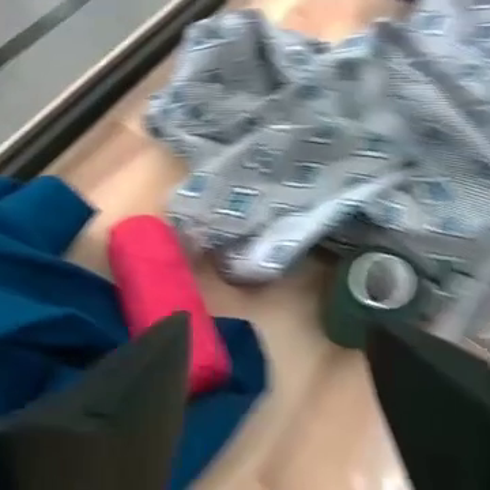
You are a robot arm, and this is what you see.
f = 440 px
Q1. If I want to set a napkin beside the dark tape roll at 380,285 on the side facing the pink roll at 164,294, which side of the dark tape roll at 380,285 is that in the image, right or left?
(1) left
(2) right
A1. (1)

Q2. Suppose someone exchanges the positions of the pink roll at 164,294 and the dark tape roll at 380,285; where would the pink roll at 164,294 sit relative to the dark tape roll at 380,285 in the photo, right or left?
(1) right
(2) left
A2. (1)

